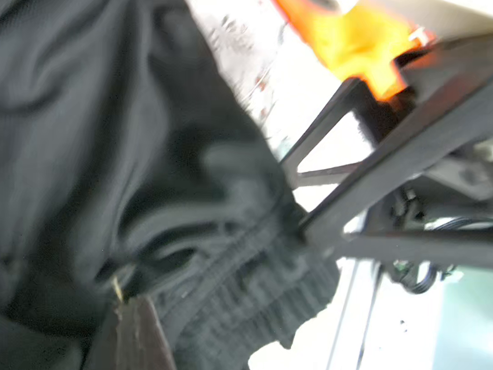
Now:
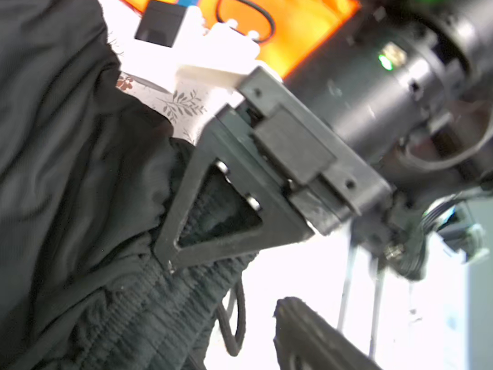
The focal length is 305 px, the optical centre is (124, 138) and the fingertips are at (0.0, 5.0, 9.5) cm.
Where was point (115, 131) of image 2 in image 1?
[153, 35]
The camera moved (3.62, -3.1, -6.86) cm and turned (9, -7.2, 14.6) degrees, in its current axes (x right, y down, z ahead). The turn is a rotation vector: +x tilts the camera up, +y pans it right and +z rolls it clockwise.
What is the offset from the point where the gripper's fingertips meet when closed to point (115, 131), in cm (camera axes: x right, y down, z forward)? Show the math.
Same point in image 1: (153, 35)
Lens distortion: small
Corrected for the turn = (153, 35) rotated by (-9, 7.2, -14.6) degrees = (170, 76)
Parallax in x = 170 - 115 = 55 px
Pixels from centre = 170 - 124 = 46 px
Depth = (focal length · move right - pixels from centre · move ahead) / parallax = (305 · 3.62 - 46 · (-6.86)) / 55 = (1104.1 - (-315.56)) / 55 = 1419.66 / 55 = 25.8 cm
Right of the camera = (x - centre x) · depth / focal length = (115 - 124) · 25.8 / 305 = -0.8 cm
Down from the camera = (y - centre y) · depth / focal length = (131 - 138) · 25.8 / 305 = -0.6 cm
From the fingertips = (right, down, depth) - fingertips = (-0.8, -0.6, 25.8) - (0.0, 5.0, 9.5) = (-0.8, -5.6, 16.3) cm
Between the fingers? no
